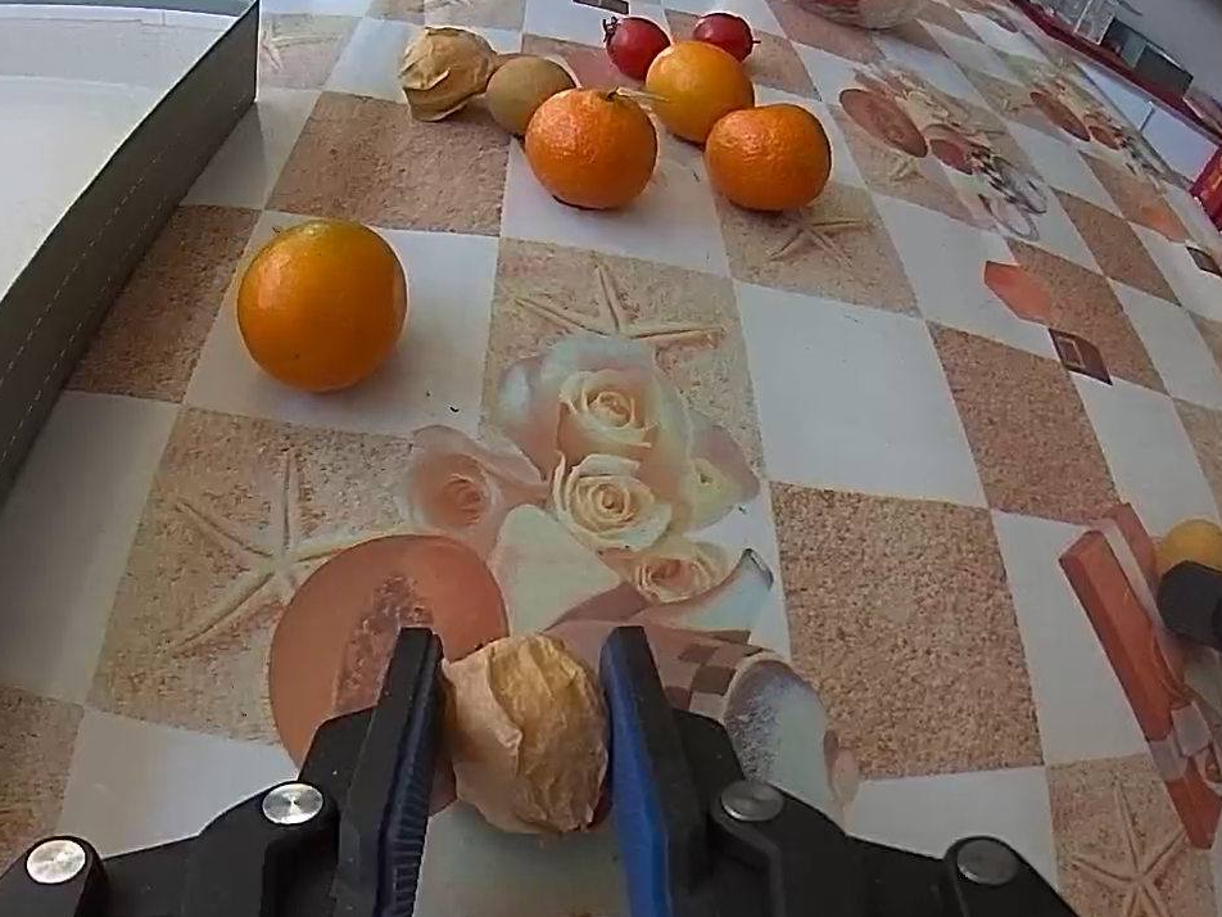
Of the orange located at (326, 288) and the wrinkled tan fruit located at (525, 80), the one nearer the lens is the orange.
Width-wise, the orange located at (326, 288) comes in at 3 cm.
